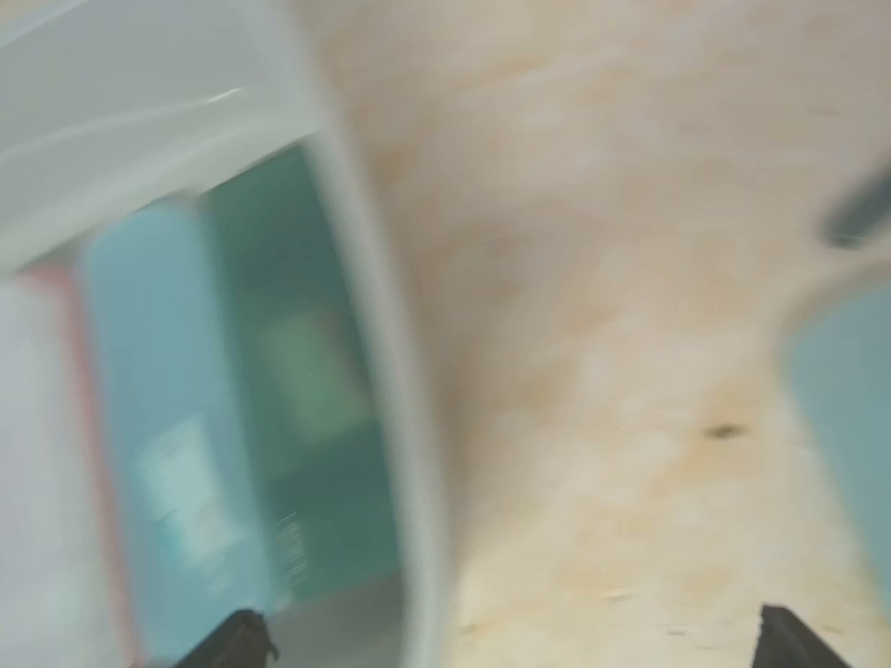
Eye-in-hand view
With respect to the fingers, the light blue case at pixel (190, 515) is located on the left.
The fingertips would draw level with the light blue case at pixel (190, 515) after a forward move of 12 cm.
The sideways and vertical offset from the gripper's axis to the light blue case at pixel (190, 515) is 15 cm to the left and 11 cm down.
